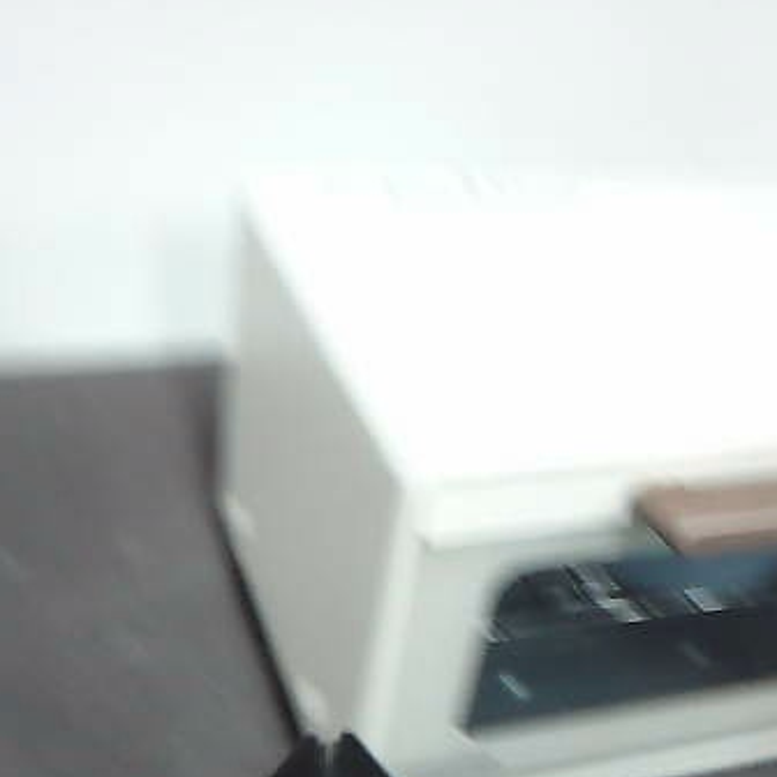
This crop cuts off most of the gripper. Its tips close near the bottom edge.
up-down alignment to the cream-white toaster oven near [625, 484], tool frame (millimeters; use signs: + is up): -41
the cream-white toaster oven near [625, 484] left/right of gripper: right
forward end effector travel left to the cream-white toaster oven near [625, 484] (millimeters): 218
